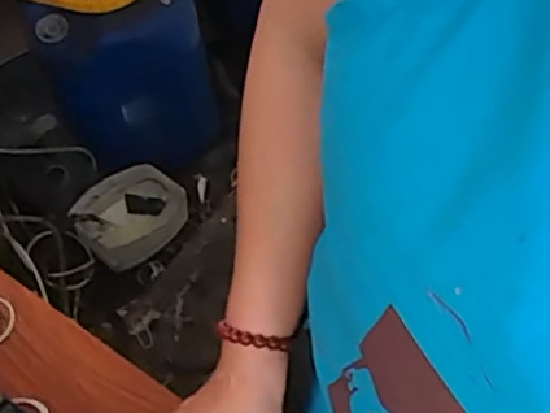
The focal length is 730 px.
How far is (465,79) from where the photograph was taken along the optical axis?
217mm

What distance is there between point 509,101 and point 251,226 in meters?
0.24

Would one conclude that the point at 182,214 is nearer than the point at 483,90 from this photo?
No

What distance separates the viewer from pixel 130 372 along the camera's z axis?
0.59 meters

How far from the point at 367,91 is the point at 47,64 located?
103.2 cm

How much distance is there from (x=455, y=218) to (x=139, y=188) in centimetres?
125.9

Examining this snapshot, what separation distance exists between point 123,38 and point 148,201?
1.161 feet

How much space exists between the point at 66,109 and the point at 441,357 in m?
1.12

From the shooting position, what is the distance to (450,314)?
22.6 centimetres

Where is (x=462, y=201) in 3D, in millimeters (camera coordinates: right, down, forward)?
(56, -1, 218)

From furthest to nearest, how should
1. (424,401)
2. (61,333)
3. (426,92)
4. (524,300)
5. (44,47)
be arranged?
(44,47), (61,333), (424,401), (426,92), (524,300)

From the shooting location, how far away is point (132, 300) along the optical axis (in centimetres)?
139.2

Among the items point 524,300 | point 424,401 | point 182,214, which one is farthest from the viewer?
point 182,214

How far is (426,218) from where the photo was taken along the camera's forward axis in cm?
23.2

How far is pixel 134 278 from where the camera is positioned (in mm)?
1411

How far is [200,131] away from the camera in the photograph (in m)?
1.50

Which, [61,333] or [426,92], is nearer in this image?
[426,92]

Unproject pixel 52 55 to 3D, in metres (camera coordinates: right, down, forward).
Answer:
(-0.359, -0.244, 1.194)

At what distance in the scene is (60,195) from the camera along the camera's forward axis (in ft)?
4.83

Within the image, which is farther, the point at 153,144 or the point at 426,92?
the point at 153,144

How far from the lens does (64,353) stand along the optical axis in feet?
1.96

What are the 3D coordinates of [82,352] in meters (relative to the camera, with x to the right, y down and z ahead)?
(-0.157, 0.119, 0.599)

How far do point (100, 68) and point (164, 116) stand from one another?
20.6cm
